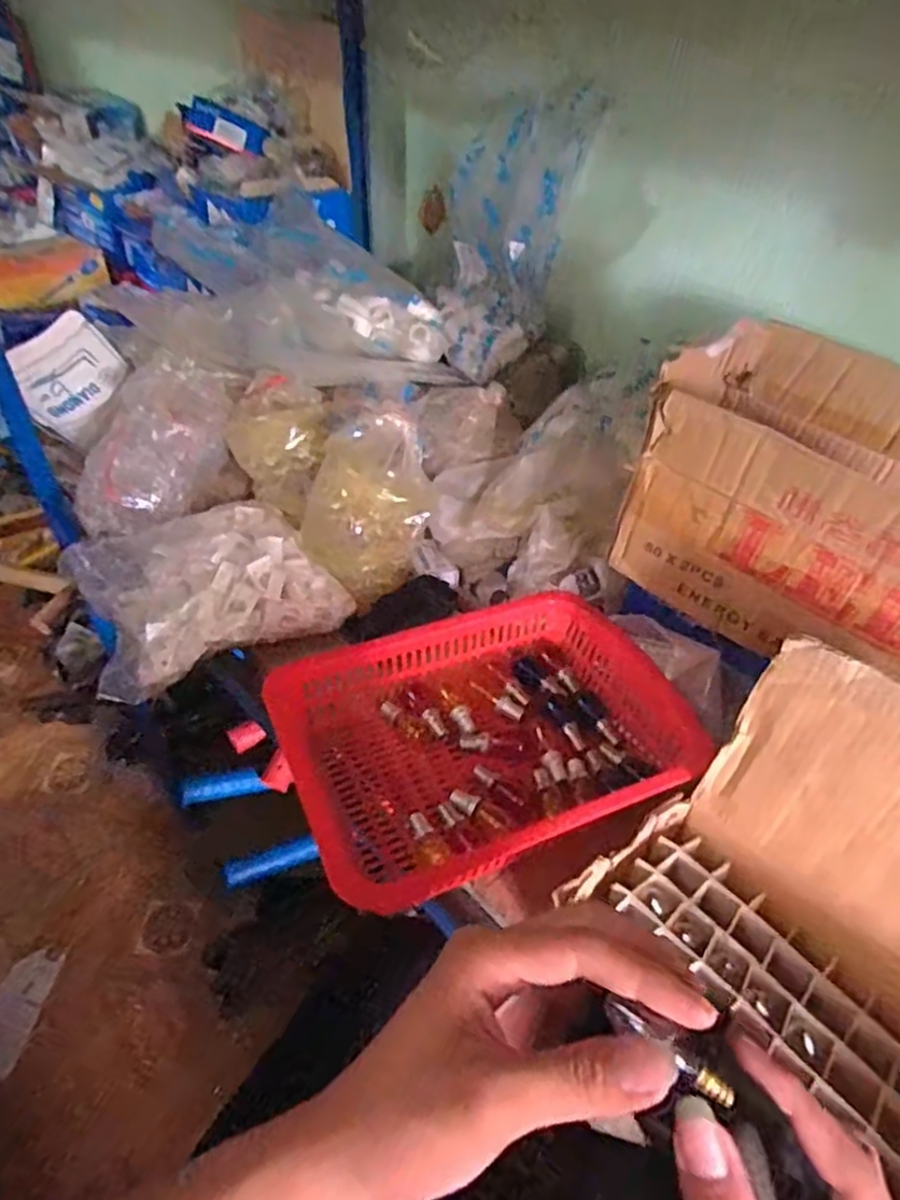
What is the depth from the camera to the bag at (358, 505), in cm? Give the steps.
Opposite edges: (404, 411), (352, 599)
Real span across the line of sight ≈ 18.1 cm
Span in pixels = √((404 - 352)² + (599 - 411)²) = 195 px
Focal length ≈ 710 px
Distance = focal length · real span / span in pixels = 710 · 18.1 / 195 = 65.9 cm
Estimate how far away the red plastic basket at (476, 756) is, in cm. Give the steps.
Opposite edges: (301, 807), (666, 676)
Real span across the line of sight ≈ 29.3 cm
Span in pixels = √((666 - 301)² + (807 - 676)²) = 388 px
Distance = focal length · real span / span in pixels = 710 · 29.3 / 388 = 53.6 cm
